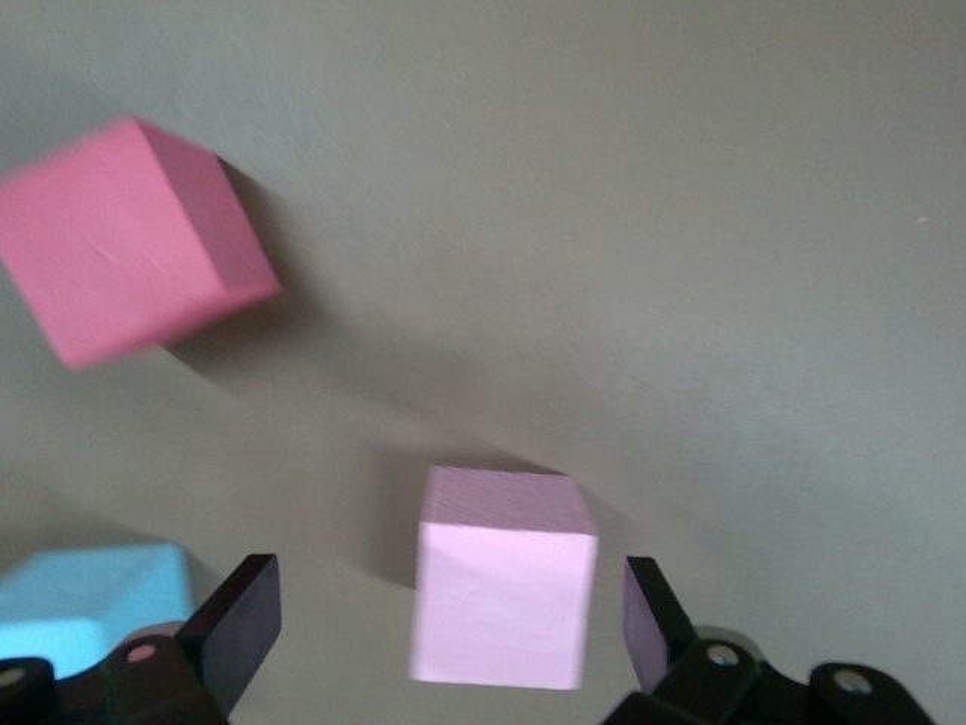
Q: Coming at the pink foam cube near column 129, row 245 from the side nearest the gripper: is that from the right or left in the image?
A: Right
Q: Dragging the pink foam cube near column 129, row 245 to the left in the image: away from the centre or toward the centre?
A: Away from the centre
